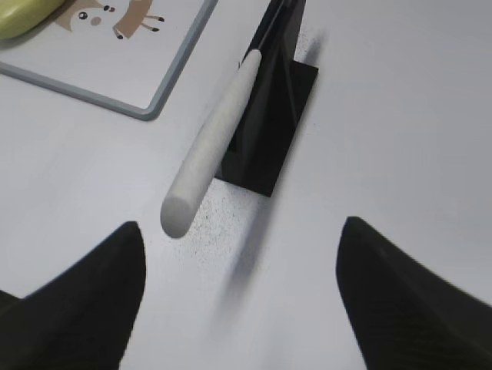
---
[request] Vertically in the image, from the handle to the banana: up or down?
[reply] up
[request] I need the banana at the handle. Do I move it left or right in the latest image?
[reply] right
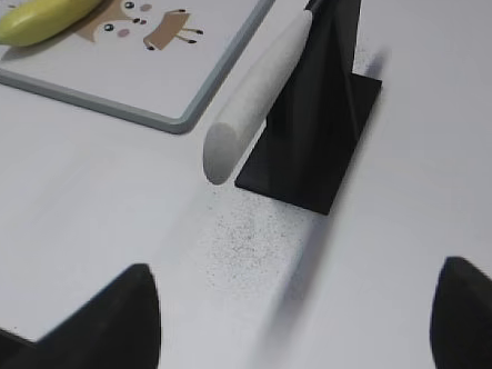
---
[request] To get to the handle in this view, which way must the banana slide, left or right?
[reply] right
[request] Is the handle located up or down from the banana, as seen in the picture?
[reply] down
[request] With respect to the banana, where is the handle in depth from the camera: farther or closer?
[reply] closer
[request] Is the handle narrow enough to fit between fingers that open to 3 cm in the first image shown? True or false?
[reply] true
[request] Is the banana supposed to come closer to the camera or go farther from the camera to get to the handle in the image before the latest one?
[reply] closer
